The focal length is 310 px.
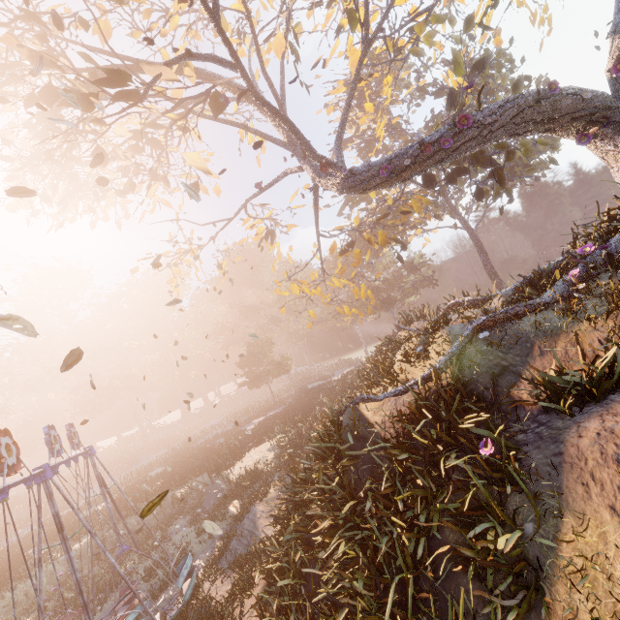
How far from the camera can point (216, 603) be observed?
32.8 feet

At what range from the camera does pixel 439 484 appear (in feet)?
20.6

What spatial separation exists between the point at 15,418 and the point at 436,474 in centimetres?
9881

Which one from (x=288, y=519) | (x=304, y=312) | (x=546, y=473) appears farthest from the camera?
(x=304, y=312)

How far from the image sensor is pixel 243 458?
21.8 metres

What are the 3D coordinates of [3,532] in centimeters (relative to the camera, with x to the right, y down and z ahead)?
(-3329, 2414, 3366)

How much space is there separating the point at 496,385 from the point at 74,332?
3124 inches

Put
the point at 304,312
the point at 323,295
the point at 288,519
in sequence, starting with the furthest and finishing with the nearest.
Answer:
the point at 304,312 > the point at 323,295 > the point at 288,519

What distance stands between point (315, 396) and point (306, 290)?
16.8m

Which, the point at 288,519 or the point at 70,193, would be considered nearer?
the point at 288,519

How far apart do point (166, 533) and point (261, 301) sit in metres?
34.2

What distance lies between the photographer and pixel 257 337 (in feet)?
18.3

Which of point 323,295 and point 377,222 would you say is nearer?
point 377,222

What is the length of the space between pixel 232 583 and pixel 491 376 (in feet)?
34.8

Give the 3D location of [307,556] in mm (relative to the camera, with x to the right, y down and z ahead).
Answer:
(-63, 6400, 8047)

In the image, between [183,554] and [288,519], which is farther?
[183,554]

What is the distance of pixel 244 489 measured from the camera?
1761 cm

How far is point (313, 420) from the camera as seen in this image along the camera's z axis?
70.5ft

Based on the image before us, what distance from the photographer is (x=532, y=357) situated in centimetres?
704

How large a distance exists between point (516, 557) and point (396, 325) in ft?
50.1

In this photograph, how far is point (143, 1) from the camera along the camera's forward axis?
10.7 m

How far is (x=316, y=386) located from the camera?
4225 cm

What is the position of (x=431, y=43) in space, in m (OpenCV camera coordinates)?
(5.11, -11.23, 13.04)
